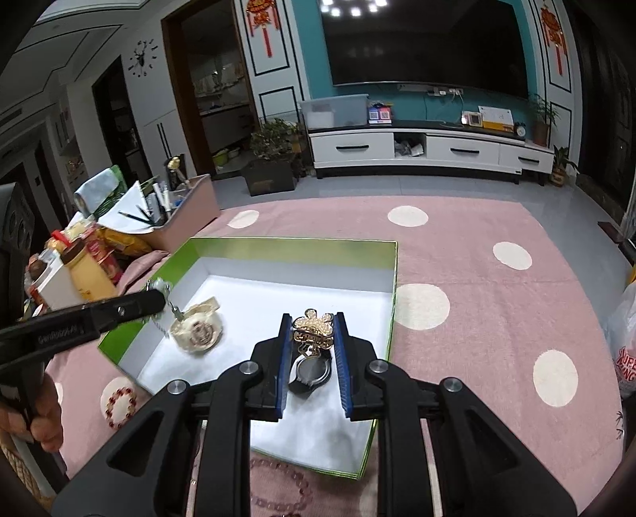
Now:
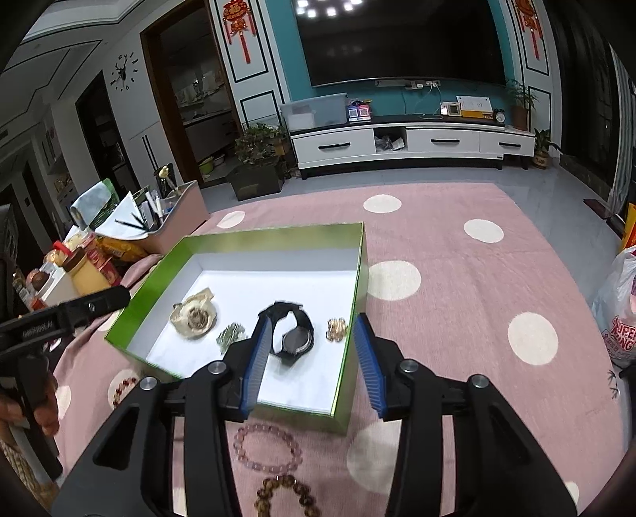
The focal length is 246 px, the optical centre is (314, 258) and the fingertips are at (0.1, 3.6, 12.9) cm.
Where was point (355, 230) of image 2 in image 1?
[387, 250]
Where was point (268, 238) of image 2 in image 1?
[284, 247]
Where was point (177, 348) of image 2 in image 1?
[177, 364]
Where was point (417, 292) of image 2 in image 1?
[445, 322]
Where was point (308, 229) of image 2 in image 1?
[332, 242]
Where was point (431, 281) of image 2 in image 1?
[459, 310]
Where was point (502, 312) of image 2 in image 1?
[528, 349]
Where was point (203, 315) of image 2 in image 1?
[207, 330]
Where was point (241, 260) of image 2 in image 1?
[252, 269]
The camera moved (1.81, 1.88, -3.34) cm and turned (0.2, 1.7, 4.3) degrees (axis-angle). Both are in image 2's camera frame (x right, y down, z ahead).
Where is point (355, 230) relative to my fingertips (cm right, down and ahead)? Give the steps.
In image 1: (387, 250)
Lens distortion: too large to triangulate
Depth ≈ 27.4 cm
Right of the camera = (x − centre x) × depth / focal length = (355 − 314) × 27.4 / 246 = 4.6 cm
Down from the camera = (y − centre y) × depth / focal length = (230 − 258) × 27.4 / 246 = -3.1 cm
From the fingertips = (right, down, depth) − fingertips = (4.6, -3.1, 27.4) − (0.1, 3.6, 12.9) = (4.5, -6.7, 14.5) cm
Would the fingertips close on that exact spot? no
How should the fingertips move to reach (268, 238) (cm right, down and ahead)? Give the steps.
In image 1: (284, 247)
Lens distortion: too large to triangulate
Depth ≈ 31.0 cm
Right of the camera ≈ -6.0 cm
Down from the camera ≈ -2.6 cm
From the fingertips = (right, down, depth) − fingertips = (-6.0, -2.6, 31.0) − (0.1, 3.6, 12.9) = (-6.1, -6.2, 18.1) cm
Would the fingertips close on that exact spot? no
